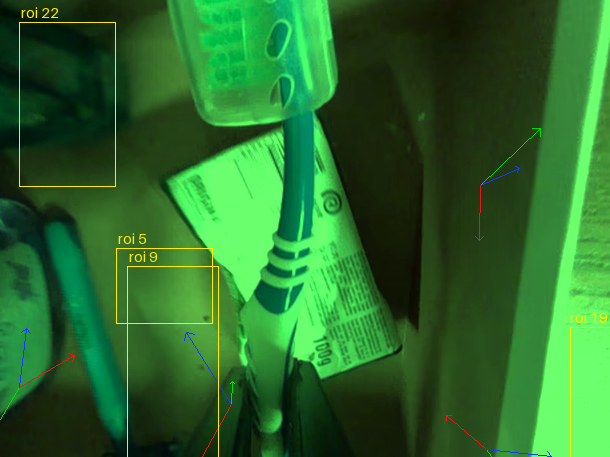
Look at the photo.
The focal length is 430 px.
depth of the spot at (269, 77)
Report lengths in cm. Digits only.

8.5

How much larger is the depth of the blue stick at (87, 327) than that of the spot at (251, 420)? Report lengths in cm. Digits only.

7.2

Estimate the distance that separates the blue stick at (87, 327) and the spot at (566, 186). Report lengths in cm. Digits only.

16.1

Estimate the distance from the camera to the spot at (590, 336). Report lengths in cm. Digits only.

17.9

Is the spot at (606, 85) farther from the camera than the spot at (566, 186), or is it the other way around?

spot at (606, 85)

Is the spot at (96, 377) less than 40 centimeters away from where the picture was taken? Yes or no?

Yes

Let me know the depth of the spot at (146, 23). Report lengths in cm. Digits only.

15.5

